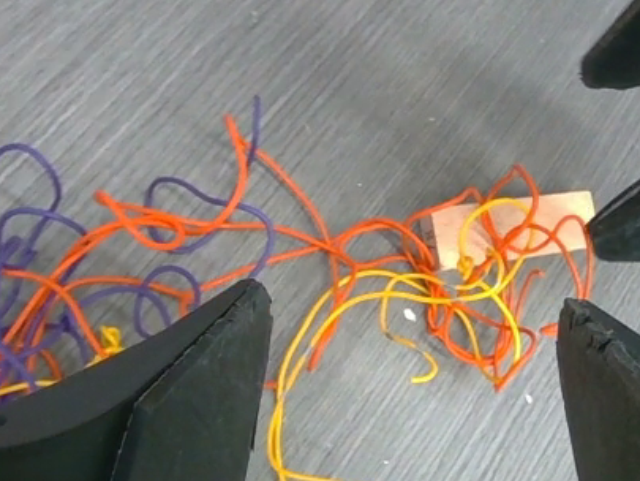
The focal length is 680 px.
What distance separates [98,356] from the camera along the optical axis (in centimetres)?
23.2

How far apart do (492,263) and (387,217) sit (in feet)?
0.150

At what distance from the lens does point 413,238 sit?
271mm

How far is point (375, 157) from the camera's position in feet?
0.904

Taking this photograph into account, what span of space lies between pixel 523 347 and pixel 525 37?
139 mm

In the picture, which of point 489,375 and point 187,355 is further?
point 489,375

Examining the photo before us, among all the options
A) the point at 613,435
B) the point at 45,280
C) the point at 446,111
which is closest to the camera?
the point at 613,435

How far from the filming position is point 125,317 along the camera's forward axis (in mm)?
249

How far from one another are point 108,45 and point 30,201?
0.206ft

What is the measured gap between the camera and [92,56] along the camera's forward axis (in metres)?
0.258

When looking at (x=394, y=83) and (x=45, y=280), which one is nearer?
(x=45, y=280)

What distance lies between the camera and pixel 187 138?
0.858ft

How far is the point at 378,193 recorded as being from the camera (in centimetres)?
27.4

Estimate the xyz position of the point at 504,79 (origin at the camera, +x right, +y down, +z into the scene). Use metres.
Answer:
(0.082, -0.071, 0.293)

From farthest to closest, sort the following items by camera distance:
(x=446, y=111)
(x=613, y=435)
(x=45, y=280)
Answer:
(x=446, y=111) → (x=45, y=280) → (x=613, y=435)

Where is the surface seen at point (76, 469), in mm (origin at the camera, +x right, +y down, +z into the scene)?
(-23, 22, 72)

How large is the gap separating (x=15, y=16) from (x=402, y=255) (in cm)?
16.3

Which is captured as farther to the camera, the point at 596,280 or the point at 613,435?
the point at 596,280

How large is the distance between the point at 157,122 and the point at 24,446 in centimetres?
20.6

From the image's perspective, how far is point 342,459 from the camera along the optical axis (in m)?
0.257

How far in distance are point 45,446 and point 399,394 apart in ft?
0.685

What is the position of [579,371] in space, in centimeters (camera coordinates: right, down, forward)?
(4.8, 2.4, 12.1)

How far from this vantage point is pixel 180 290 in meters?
0.253
